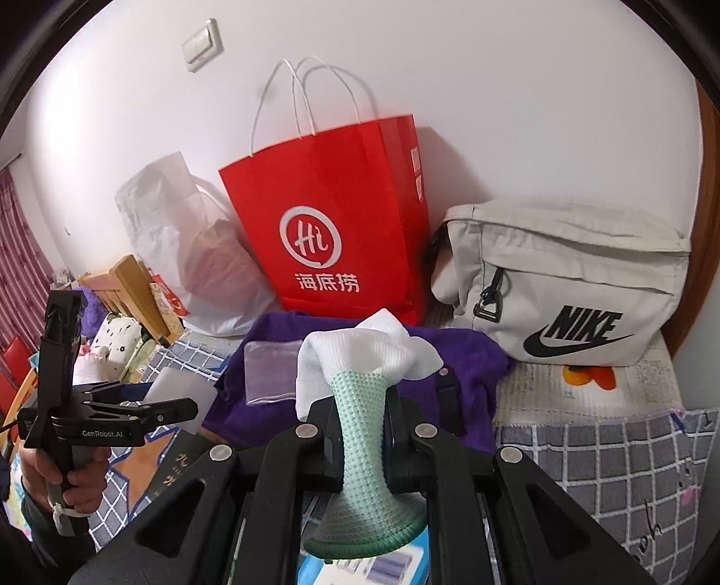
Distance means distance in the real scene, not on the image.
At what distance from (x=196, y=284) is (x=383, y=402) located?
1.230ft

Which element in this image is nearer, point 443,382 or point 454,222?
point 454,222

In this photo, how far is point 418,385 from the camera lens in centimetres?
31.0

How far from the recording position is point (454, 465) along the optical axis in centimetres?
6.1

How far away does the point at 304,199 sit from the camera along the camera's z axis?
28.5cm

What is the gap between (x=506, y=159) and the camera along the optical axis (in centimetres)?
28.4

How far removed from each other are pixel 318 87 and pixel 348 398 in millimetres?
388

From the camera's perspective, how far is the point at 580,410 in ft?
0.746

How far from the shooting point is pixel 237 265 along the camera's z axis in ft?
1.327

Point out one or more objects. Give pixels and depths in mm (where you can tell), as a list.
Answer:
- red paper bag (333, 216): 289 mm
- purple cloth (468, 360): 296 mm
- checked bedding (607, 458)

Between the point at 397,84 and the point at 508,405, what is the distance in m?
0.405

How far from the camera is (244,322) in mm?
429

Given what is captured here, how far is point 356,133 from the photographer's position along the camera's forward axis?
0.735ft

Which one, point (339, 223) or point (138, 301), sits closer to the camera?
point (339, 223)

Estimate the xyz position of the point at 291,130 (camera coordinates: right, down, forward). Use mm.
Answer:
(-110, -263, 343)

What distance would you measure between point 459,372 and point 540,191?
0.260 m

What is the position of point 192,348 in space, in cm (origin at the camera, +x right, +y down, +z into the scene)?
(-33.1, 8.0, 45.3)

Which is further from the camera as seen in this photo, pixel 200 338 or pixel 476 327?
pixel 200 338
